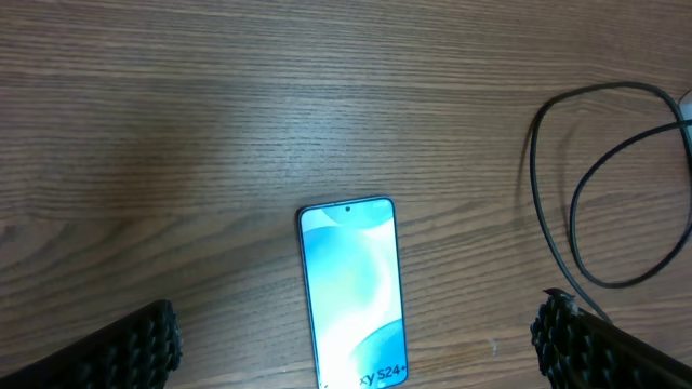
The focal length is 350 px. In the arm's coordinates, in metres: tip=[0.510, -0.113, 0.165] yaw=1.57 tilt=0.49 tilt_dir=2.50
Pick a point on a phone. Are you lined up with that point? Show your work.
Phone: at (347, 228)
Spot straight below the gripper: (274, 225)
Gap right in the picture: about 0.053 m
Gap up in the picture: about -0.003 m
Picture right, in the arm's axes = (cos(yaw), sin(yaw)) = (cos(1.57), sin(1.57)) = (0.001, 1.000)
Picture up, in the arm's axes = (-sin(yaw), cos(yaw)) = (-1.000, 0.001)
Move = gap right * picture right + gap up * picture up = 0.053 * (0.001, 1.000) + (-0.003) * (-1.000, 0.001) = (0.003, 0.053) m
Target = tip + move = (0.510, -0.113) + (0.003, 0.053) = (0.513, -0.060) m
Distance to move = sqrt(0.003^2 + 0.053^2) = 0.053 m
Lined up (within 0.02 m)? 0.053 >= 0.02, so no
